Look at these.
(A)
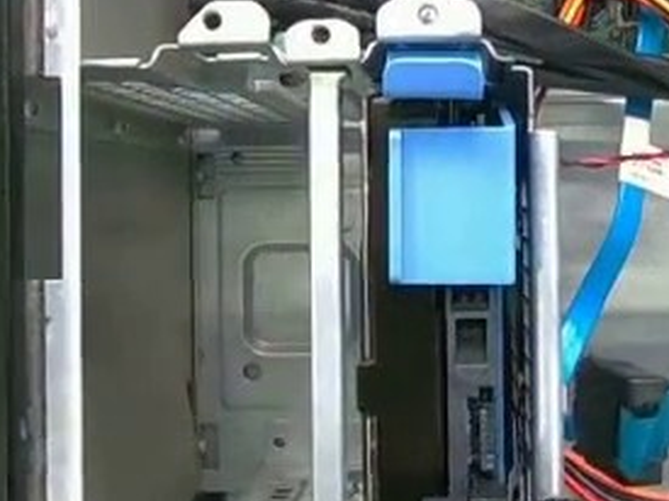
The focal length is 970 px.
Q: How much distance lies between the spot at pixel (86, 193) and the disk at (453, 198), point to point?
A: 4.0 inches
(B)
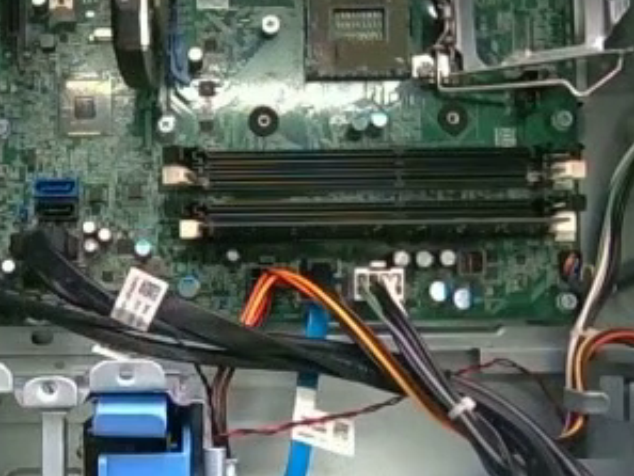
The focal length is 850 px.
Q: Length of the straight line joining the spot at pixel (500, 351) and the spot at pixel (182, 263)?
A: ~5.2 inches
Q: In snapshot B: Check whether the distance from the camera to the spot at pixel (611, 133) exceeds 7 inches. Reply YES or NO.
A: YES
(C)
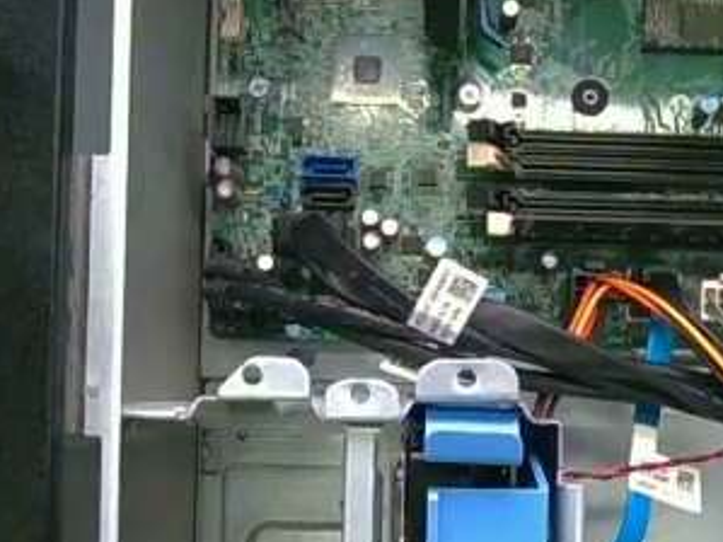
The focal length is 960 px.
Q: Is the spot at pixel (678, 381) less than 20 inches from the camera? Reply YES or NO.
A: YES
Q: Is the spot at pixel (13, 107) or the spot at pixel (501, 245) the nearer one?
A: That would be the spot at pixel (13, 107).
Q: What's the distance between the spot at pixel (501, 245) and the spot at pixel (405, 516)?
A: Close to 5.9 inches.
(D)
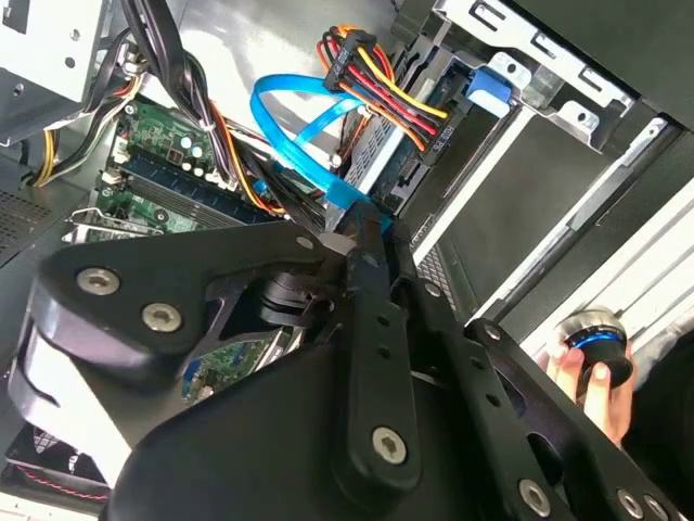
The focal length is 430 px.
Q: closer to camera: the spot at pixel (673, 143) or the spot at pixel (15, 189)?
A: The closer one is the spot at pixel (673, 143).
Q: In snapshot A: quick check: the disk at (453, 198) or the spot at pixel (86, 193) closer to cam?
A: It's the disk at (453, 198).
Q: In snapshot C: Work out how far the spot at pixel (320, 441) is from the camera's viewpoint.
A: About 12.3 inches from the camera.
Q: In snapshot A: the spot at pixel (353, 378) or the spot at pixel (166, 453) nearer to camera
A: That's the spot at pixel (353, 378).
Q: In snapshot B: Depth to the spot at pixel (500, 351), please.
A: Estimated at 13.9 inches.
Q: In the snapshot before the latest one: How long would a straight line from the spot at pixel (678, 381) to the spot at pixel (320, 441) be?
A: Somewhere around 4.7 inches.
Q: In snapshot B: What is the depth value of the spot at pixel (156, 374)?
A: 7.4 inches, roughly.
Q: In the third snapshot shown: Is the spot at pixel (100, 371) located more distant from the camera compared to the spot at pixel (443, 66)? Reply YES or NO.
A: NO
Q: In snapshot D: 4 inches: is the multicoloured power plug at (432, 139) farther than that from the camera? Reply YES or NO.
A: YES
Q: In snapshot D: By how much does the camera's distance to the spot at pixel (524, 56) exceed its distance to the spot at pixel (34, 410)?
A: Something like 3.2 inches.
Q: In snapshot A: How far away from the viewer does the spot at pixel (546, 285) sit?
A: I'd estimate 6.6 inches.
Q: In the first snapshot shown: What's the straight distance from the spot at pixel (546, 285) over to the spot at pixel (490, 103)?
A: They're about 1.3 inches apart.
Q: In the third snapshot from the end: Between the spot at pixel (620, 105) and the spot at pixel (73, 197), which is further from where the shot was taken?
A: The spot at pixel (620, 105) is more distant.
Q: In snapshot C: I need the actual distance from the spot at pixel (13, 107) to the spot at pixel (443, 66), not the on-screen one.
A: It comes to 7.1 inches.
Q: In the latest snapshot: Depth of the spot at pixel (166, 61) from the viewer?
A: 7.7 inches or so.
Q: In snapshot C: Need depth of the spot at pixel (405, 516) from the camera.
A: About 6.5 inches.
